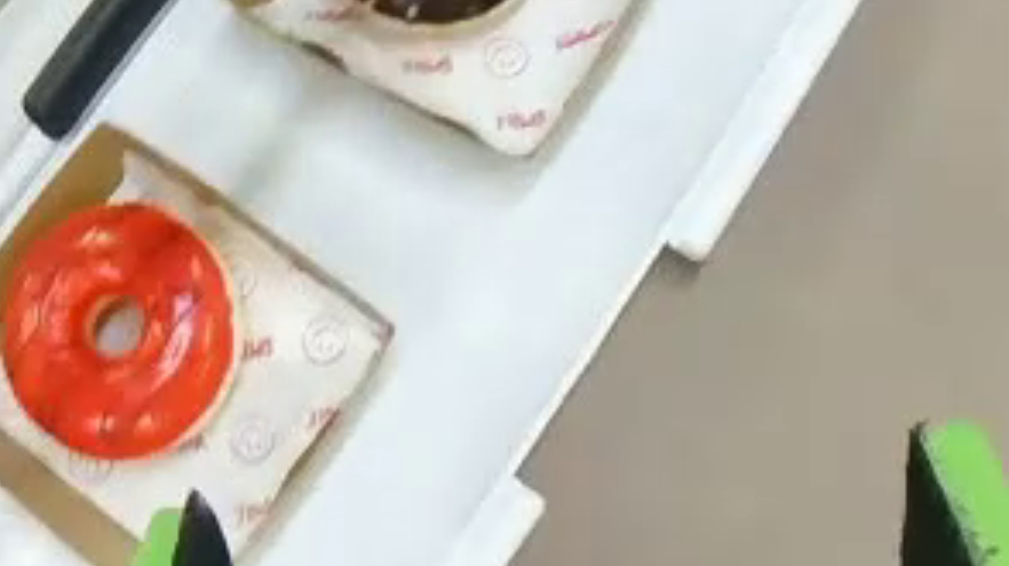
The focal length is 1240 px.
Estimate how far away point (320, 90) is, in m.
0.49
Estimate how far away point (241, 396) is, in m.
0.45
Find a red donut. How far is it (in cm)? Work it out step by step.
Position in the image: (121, 396)
Endpoints: (120, 204), (120, 457)
Span in pixels = 457 - 204 = 253 px
Physical span ≈ 9.3 cm
Distance = focal length · physical span / span in pixels = 1240 · 9.3 / 253 = 45.6 cm
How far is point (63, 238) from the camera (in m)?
0.44
